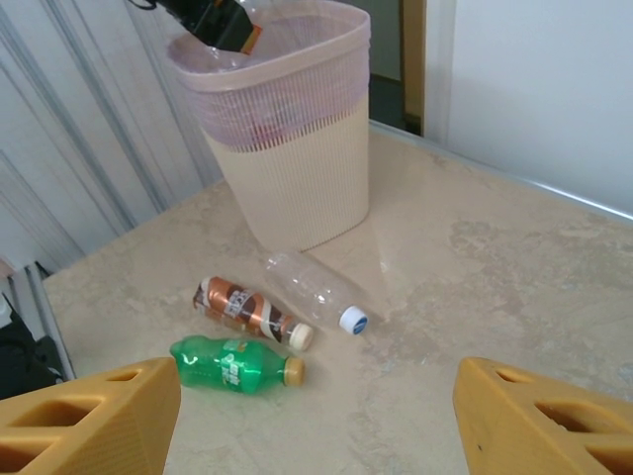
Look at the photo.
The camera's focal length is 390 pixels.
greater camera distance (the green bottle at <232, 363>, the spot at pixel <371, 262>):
spot at pixel <371, 262>
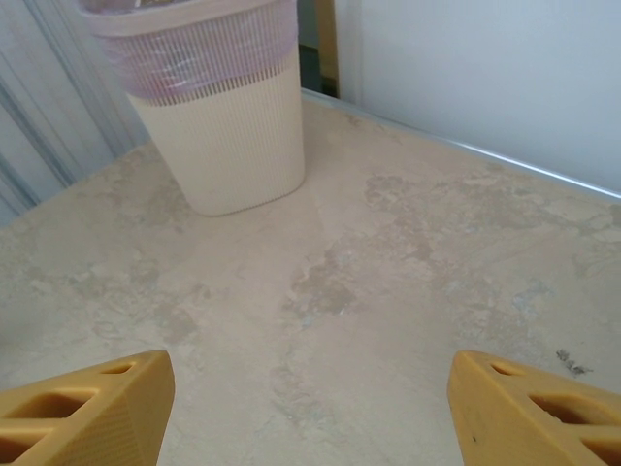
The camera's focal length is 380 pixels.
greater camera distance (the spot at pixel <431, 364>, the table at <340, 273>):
table at <340, 273>
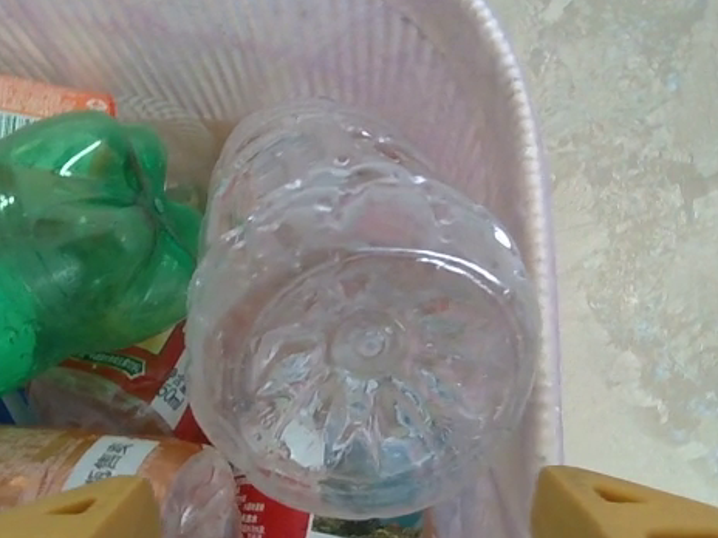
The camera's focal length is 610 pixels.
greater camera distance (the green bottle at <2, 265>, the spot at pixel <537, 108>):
spot at pixel <537, 108>
